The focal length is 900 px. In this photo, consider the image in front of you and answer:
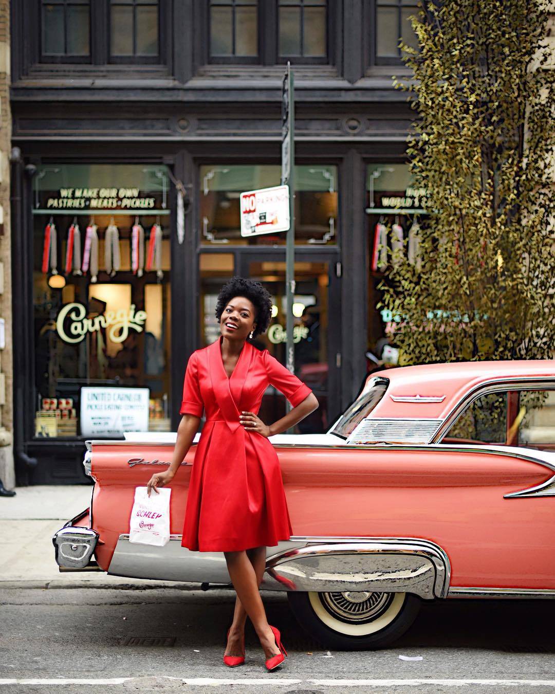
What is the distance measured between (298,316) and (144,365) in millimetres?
1992

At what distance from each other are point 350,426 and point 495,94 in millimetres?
4084

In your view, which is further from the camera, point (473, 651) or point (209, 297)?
point (209, 297)

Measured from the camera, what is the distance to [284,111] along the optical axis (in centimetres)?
882

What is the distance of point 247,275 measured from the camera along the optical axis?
11.1 m

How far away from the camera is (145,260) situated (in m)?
11.1

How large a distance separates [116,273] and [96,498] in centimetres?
623

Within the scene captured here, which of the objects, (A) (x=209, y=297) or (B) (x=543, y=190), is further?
(A) (x=209, y=297)

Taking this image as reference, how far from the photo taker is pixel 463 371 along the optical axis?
17.6ft

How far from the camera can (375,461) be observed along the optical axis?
507 centimetres

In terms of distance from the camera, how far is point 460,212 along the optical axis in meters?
8.03

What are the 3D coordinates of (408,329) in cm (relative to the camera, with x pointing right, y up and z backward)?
(119, 16, -819)

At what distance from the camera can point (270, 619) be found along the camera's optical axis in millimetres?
5961

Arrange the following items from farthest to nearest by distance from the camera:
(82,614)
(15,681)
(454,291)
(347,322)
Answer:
(347,322), (454,291), (82,614), (15,681)

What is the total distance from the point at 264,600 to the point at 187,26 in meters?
7.41

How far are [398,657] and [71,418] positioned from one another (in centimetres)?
683

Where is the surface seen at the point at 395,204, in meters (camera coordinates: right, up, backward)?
(1.46, 1.76, -11.16)

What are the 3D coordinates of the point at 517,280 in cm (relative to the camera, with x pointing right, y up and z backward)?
(206, 57, -774)

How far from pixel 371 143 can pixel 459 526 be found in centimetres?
701

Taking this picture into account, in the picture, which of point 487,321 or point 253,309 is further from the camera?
point 487,321

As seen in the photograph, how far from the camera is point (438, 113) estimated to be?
812 cm

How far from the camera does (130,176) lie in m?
11.2

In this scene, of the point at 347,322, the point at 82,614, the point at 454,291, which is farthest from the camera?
the point at 347,322
